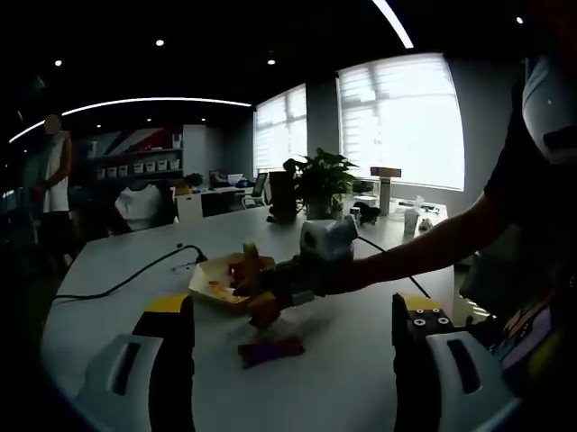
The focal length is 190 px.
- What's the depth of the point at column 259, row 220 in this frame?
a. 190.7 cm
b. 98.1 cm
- b.
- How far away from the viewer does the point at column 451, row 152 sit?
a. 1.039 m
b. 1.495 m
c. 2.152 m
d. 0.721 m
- b.
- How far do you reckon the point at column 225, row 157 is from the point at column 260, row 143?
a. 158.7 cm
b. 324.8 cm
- a.
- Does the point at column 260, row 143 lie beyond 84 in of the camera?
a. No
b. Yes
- b.
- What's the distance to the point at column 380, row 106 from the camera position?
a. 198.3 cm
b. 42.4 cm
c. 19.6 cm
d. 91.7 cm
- a.
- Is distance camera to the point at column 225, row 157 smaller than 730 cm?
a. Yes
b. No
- a.
